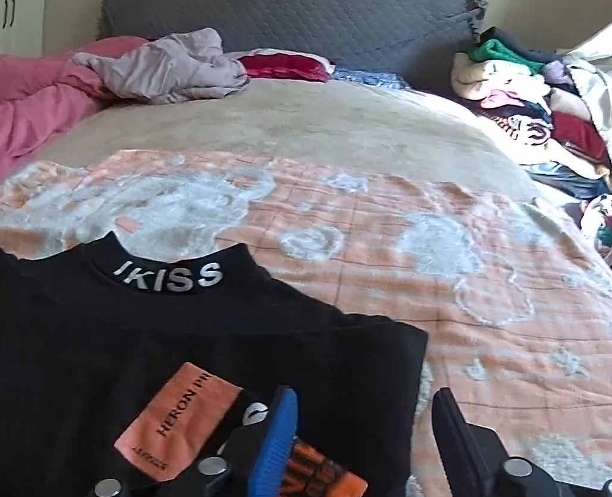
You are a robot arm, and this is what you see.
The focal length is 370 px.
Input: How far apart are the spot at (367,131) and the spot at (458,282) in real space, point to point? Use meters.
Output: 0.53 metres
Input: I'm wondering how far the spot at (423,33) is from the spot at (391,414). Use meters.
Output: 1.92 metres
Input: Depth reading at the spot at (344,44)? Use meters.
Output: 1.65 metres
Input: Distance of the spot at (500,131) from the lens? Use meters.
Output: 1.21 metres
